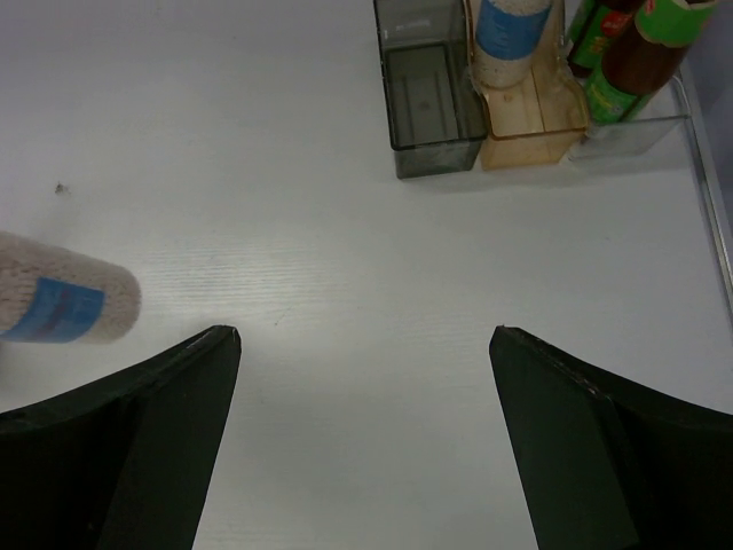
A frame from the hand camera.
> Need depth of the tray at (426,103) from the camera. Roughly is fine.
about 18 inches
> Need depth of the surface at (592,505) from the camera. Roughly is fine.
about 3 inches
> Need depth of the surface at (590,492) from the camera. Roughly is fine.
about 3 inches
